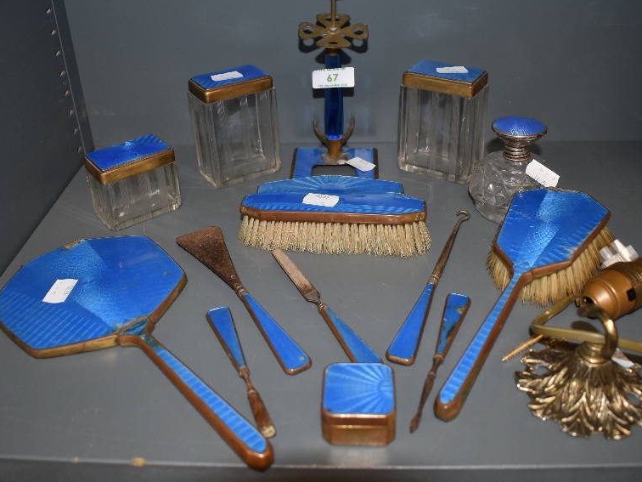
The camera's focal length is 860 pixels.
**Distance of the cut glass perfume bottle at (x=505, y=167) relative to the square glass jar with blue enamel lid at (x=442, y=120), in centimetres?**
About 9.9 cm.

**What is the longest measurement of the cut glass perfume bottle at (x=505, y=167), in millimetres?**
About 90 mm.

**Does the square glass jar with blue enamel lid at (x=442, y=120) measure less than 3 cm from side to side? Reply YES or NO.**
NO.

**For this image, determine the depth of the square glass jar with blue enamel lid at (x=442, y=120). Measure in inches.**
About 31.4 in.

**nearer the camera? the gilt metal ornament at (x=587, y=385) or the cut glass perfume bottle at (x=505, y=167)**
The gilt metal ornament.

